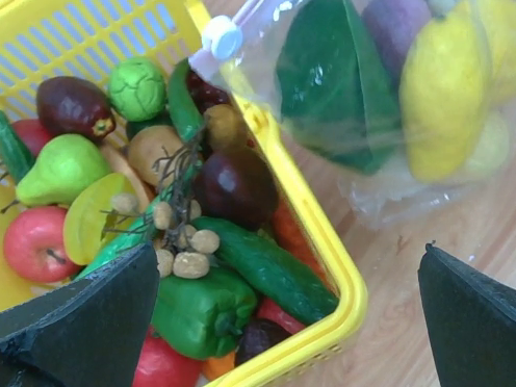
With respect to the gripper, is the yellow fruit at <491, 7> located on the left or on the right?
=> Right.
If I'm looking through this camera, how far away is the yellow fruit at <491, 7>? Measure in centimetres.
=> 28 cm.
